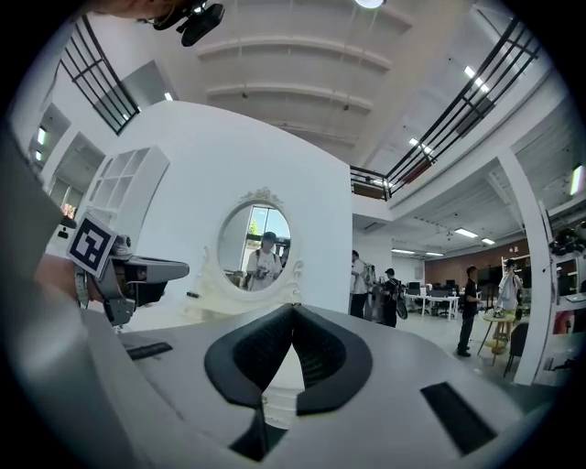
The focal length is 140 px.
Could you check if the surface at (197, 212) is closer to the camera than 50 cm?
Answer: no
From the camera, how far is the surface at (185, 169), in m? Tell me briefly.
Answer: The estimated depth of the surface at (185, 169) from the camera is 0.966 m.
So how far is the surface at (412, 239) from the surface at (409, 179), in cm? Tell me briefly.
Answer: The distance of the surface at (412, 239) from the surface at (409, 179) is about 248.1 cm.
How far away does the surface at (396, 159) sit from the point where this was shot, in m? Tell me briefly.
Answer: Measured from the camera, the surface at (396, 159) is 3.907 m away.
